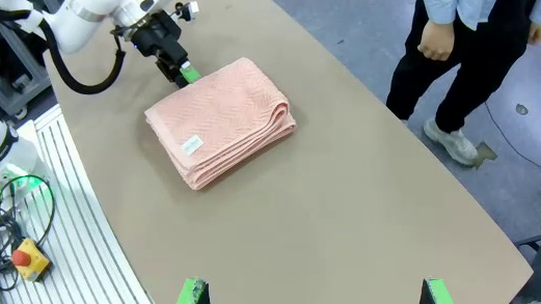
[request] If I'm looking through this camera, how far away is the small white label located at <194, 143>?
[A] 10 in
[B] 26 in
[C] 6 in
[D] 16 in
[reply] [B]
[request] how far away is the towel located at <226, 115> from the small white label located at <194, 143>
[A] 3 in
[B] 2 in
[reply] [A]
[request] Determine the physical width of the towel.
[A] 25 in
[B] 9 in
[C] 15 in
[D] 6 in
[reply] [B]
